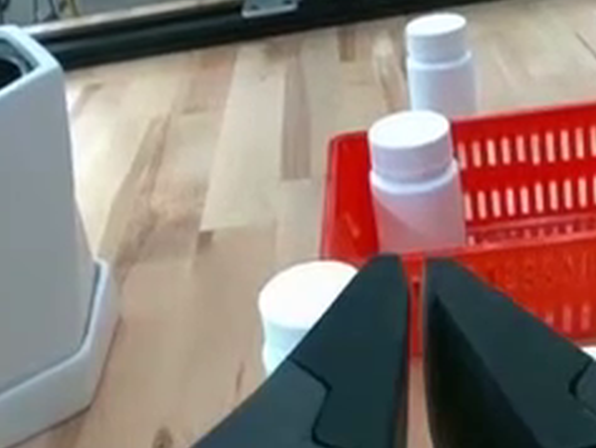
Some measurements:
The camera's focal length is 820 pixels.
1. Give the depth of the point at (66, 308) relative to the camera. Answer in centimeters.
35.5 centimeters
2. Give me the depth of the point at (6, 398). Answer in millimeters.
346 millimeters
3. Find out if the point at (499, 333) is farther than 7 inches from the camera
no
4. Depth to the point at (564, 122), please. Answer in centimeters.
38.9 centimeters
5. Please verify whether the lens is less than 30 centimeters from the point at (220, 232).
no
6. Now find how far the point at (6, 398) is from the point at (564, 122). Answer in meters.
0.280 meters
